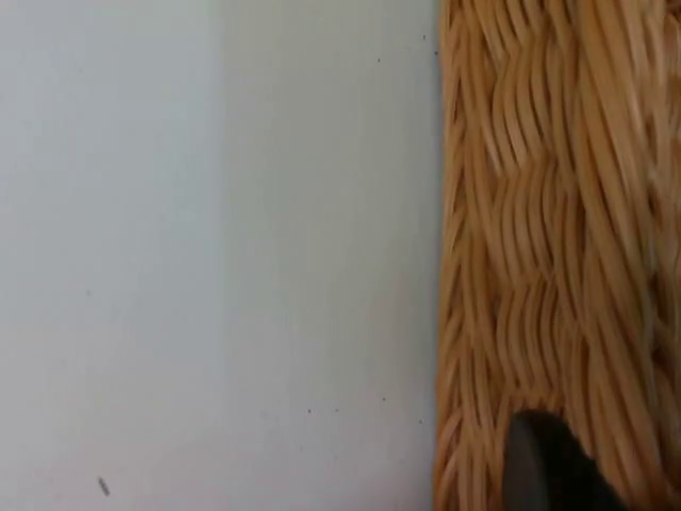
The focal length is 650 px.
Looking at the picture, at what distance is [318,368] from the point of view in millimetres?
170

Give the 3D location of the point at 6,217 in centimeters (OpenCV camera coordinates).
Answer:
(-6.5, -0.9, 12.6)

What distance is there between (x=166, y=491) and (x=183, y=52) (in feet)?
0.334

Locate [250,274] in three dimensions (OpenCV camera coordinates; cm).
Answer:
(-2.3, 0.2, 16.1)

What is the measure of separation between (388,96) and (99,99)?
0.096 metres

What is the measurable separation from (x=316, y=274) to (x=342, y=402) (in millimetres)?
35

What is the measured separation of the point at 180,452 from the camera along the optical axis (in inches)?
5.52

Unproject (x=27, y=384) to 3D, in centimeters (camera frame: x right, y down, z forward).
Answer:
(-5.9, 2.2, 12.3)

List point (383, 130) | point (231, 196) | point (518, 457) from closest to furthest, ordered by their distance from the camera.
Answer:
1. point (518, 457)
2. point (231, 196)
3. point (383, 130)

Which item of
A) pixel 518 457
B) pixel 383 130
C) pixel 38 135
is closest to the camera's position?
pixel 518 457

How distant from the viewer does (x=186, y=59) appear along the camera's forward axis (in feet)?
0.528

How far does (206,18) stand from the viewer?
167 millimetres

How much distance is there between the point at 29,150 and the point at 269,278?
6.1cm

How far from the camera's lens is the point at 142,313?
0.140 metres

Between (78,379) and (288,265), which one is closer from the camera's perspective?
(78,379)

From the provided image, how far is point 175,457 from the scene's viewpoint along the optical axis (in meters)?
0.139

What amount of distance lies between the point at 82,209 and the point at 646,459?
0.385 ft

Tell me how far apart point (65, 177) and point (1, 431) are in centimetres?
5.1

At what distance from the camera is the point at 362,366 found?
180mm

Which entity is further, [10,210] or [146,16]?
[146,16]

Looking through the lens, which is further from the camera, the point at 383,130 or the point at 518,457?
the point at 383,130

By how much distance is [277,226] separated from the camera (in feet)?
0.556

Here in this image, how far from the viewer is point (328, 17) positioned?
198 mm
